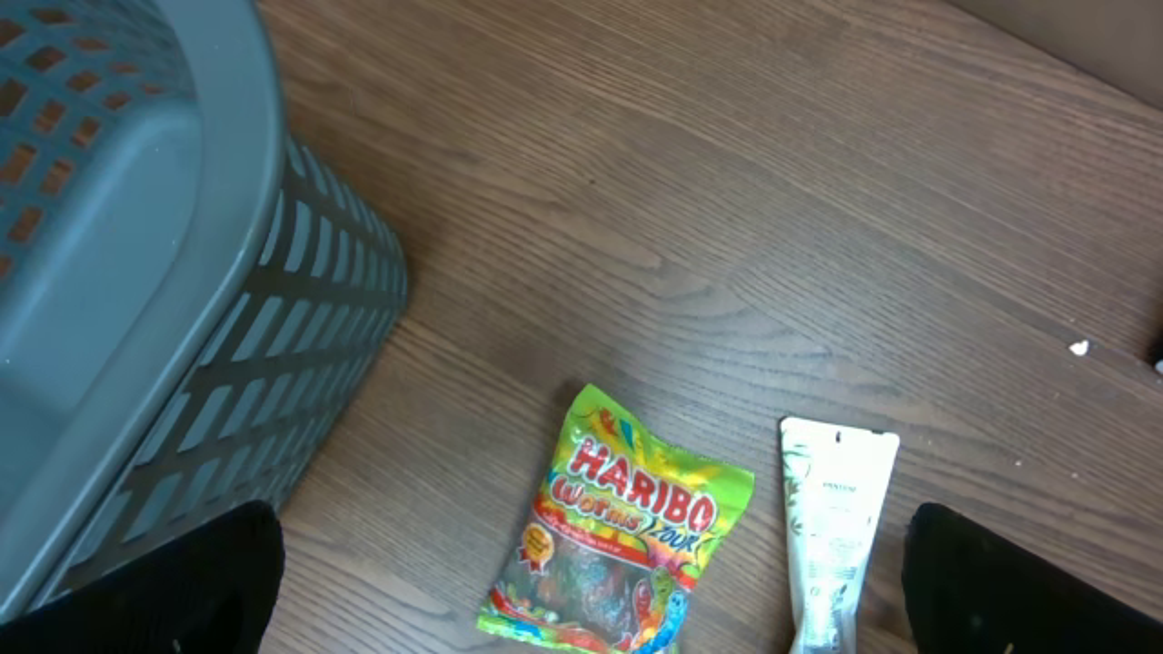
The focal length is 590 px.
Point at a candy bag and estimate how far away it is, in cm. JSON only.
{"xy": [640, 505], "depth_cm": 37.0}
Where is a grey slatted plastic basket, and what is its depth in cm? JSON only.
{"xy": [204, 287], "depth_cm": 15.3}
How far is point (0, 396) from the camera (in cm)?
39.3
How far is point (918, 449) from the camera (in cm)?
40.1
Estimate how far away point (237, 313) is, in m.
0.181
